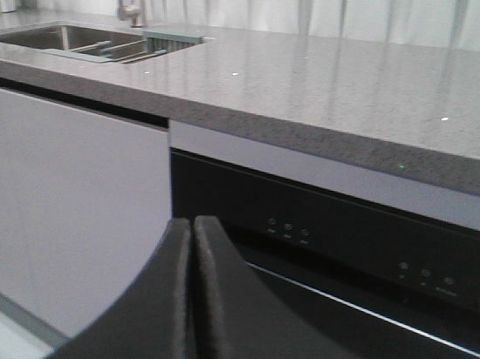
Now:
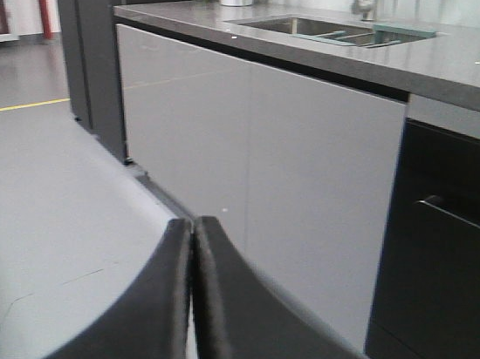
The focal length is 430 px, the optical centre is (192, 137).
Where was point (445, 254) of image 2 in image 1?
hidden
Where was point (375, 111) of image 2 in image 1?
[138, 142]
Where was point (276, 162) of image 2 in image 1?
[49, 208]
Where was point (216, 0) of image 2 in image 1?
out of view
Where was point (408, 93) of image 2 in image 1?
[166, 119]
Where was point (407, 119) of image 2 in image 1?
[171, 149]
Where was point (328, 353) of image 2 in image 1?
on the gripper
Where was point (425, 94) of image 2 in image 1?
[182, 120]
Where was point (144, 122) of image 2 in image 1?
out of view
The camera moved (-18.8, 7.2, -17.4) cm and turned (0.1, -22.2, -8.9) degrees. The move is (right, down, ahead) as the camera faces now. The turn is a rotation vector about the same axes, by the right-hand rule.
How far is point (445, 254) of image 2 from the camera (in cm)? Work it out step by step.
In image 1: hidden, so can't triangulate
Depth by eye ≈ 81.5 cm
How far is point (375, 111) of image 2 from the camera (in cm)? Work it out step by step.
In image 1: (138, 142)
Lens distortion: small
Without the rotation = (138, 142) rotated by (-0.1, 22.2, 8.9) degrees = (307, 148)
Shift in x = 307 - 375 = -68 px
Pixels from centre = 307 - 192 = 115 px
Depth = (focal length · move right - pixels from centre · move ahead) / shift = (430 · (-18.8) - 115 · (-17.4)) / (-68) = (-8084 - (-2001)) / (-68) = -6083 / (-68) = 89.5 cm
